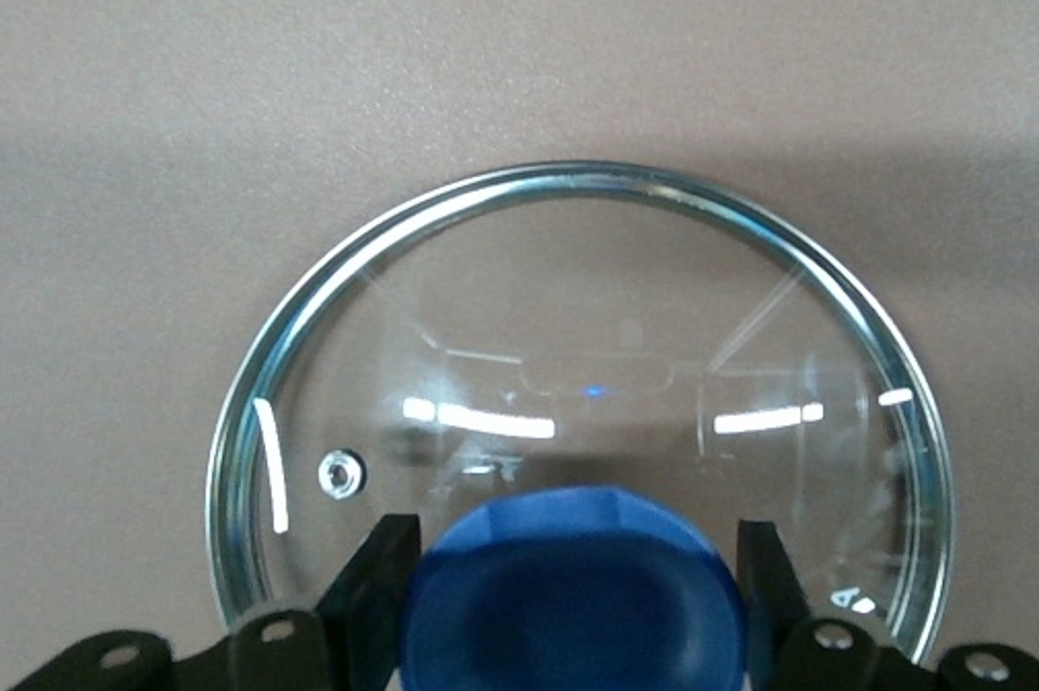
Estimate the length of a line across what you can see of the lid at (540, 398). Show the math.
Real size: about 16.3 cm
Opposite edges: (234, 383), (937, 419)
Size in pixels = sqrt((937 - 234)^2 + (419 - 383)^2) = 704 px
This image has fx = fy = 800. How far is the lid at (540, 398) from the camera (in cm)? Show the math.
Depth = focal length * real size / size in pixels = 800 * 16.3 / 704 = 18.5 cm
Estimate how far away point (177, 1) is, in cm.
18.3
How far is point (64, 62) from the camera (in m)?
0.186
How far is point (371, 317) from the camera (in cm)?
18.5
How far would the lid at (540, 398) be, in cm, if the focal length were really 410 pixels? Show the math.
Depth = focal length * real size / size in pixels = 410 * 16.3 / 704 = 9.5 cm
